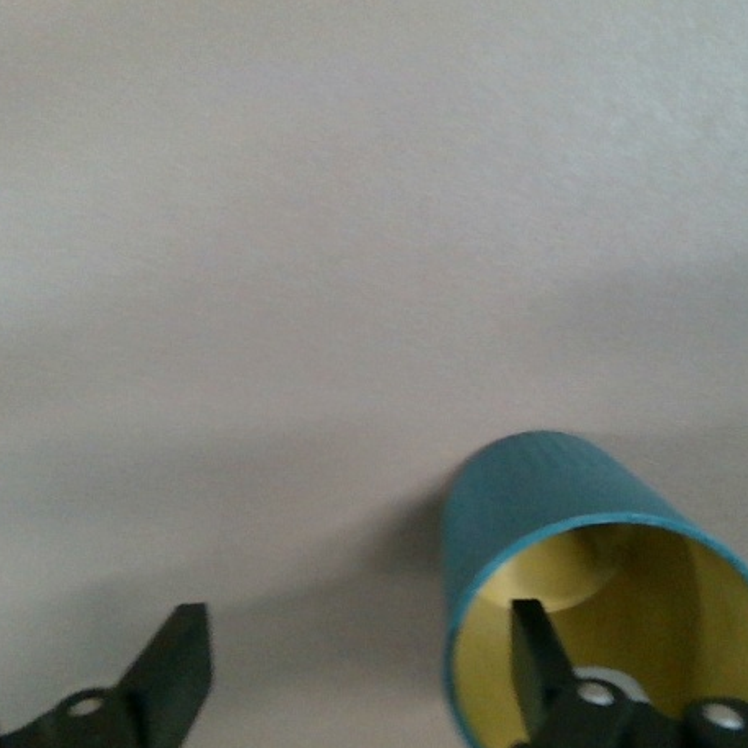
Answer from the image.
Work out how far left or right the teal cup @ (565, 516) is from the claw. Roughly is fine. I'd say 5 centimeters to the right.
how far is the teal cup @ (565, 516) off the gripper line vertically in the hand cam
Roughly is fine. Just 3 centimeters up.
